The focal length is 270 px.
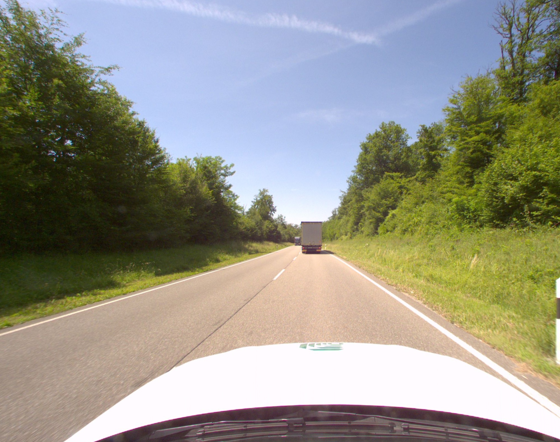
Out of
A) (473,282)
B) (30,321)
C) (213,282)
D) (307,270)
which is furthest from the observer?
(307,270)

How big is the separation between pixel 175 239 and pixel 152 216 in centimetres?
371

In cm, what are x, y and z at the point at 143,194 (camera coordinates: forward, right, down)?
(1896, -851, -162)

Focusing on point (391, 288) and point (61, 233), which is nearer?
point (391, 288)

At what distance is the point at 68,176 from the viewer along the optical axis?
15662 mm

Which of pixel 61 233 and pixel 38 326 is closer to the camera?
pixel 38 326

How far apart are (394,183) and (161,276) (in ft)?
134

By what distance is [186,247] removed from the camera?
26803mm

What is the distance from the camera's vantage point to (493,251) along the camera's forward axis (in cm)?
1015

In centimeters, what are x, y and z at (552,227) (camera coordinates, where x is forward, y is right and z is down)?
(964, 1114, 21)

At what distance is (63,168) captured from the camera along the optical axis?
13851 mm

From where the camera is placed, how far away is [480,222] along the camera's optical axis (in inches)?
609

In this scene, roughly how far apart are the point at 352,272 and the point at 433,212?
47.8ft

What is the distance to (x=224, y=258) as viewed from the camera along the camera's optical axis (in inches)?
1000

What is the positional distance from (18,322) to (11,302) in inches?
101

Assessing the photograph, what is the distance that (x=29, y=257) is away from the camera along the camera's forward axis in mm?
13619

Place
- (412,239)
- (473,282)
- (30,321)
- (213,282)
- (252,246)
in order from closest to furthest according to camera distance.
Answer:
(30,321), (473,282), (213,282), (412,239), (252,246)

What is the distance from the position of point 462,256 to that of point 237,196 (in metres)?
31.9

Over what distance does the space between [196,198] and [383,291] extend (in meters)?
24.5

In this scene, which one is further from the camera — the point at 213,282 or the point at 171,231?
the point at 171,231

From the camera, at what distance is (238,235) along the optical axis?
51164 mm

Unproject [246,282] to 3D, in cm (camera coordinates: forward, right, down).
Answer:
(1049, -119, 236)

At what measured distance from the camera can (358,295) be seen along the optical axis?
716 centimetres
